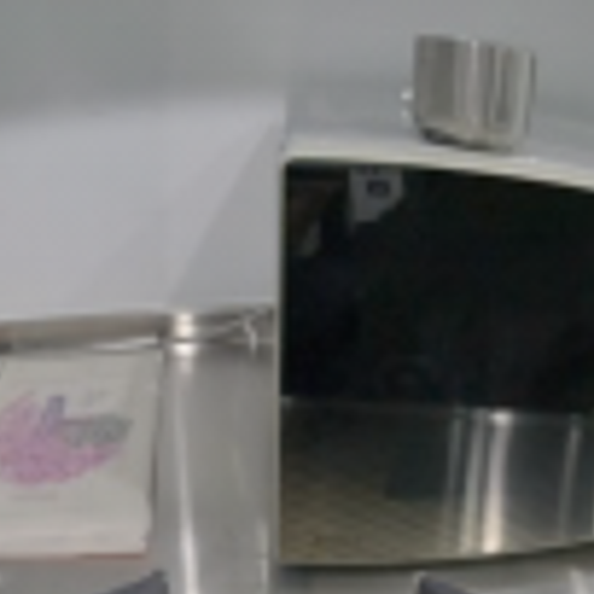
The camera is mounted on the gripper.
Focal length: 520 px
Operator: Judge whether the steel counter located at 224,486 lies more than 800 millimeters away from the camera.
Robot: No
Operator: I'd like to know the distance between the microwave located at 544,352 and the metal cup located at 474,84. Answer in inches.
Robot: Approximately 5.5 inches
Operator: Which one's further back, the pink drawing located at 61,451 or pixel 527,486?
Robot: The pink drawing located at 61,451
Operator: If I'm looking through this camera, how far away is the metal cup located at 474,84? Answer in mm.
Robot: Approximately 206 millimeters
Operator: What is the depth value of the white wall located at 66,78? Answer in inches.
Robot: Approximately 19.2 inches
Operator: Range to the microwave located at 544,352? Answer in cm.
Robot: Approximately 24.4 centimeters
